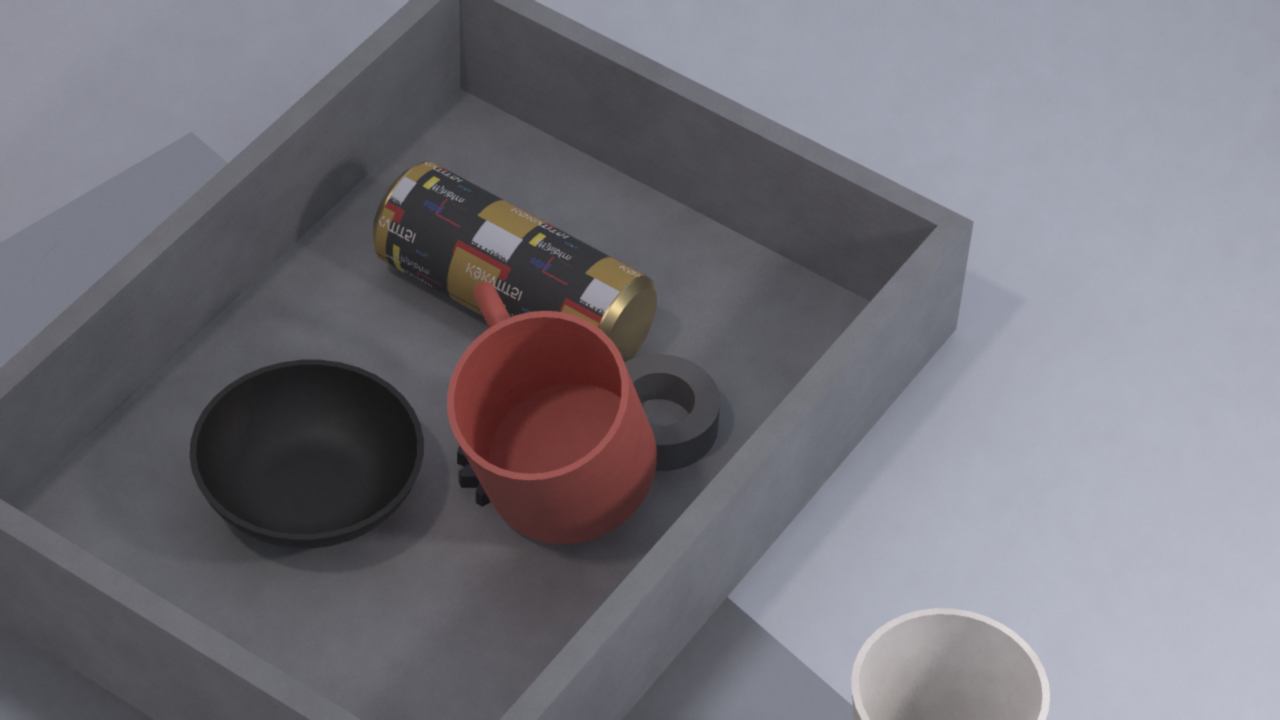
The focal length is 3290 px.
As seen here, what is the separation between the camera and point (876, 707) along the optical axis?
4.454ft

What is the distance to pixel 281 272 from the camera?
1585 mm

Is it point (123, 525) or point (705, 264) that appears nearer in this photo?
point (123, 525)

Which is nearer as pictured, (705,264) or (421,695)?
(421,695)

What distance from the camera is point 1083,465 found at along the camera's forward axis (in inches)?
60.25

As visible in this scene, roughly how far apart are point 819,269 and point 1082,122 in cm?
18.2

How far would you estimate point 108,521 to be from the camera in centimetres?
148.1

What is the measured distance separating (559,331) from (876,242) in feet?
0.613

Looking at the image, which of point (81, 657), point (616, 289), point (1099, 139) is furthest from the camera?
point (1099, 139)

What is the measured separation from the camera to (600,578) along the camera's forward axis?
1.470 m

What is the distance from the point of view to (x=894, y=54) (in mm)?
1709

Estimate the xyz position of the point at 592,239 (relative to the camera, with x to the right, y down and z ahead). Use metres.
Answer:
(-0.023, -0.059, 1.606)

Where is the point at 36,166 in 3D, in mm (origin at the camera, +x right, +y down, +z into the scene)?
(-300, -96, 1633)

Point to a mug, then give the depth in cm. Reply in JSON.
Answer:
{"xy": [550, 421], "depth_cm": 149.4}

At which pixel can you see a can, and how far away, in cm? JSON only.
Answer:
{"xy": [506, 254], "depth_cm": 152.9}

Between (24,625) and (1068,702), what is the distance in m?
0.457

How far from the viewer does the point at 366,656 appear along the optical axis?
1.437m

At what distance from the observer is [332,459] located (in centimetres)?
150.4

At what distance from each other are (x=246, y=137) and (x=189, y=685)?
37.3 cm
